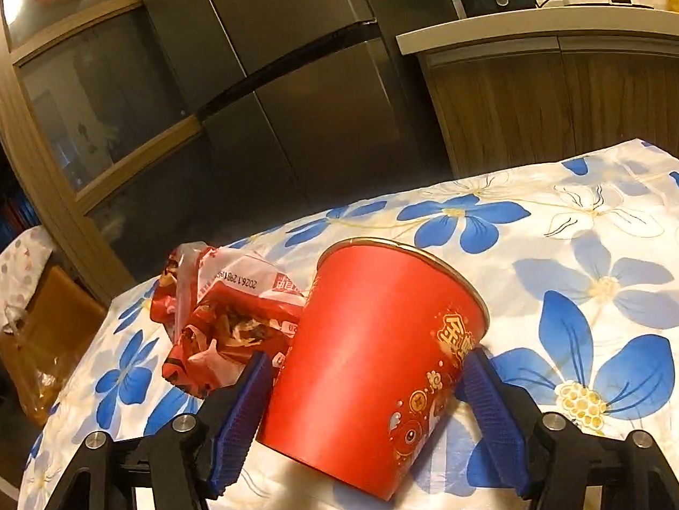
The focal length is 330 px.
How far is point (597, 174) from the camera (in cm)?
25.0
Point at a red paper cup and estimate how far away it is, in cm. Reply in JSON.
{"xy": [370, 369], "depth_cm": 9.7}
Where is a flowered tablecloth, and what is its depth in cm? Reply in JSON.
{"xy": [612, 256], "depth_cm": 16.2}
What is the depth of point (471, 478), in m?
0.10
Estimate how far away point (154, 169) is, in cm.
90.5
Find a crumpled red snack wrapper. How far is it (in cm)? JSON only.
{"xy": [225, 321], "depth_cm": 14.1}
